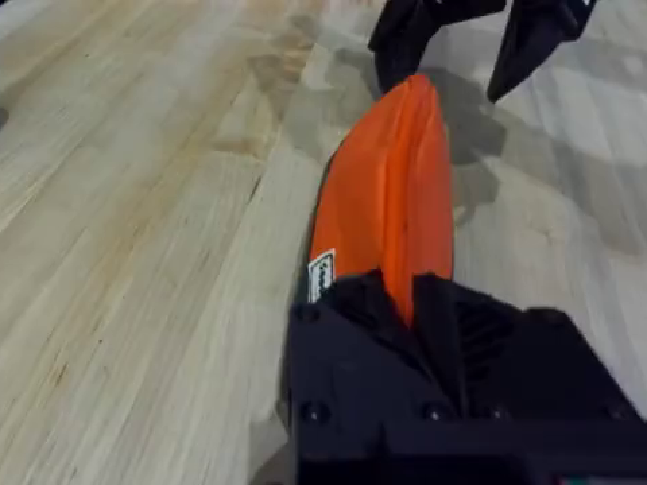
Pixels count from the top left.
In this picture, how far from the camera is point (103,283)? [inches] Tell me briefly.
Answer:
Roughly 10.8 in.
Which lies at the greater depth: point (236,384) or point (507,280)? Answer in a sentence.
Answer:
Point (507,280) is further away.
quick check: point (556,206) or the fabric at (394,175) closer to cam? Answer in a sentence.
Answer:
The nearer one is the fabric at (394,175).
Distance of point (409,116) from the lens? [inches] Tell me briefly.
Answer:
Roughly 9.8 in from the viewpoint.
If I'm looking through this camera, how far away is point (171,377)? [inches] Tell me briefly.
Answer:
Around 9.6 in.
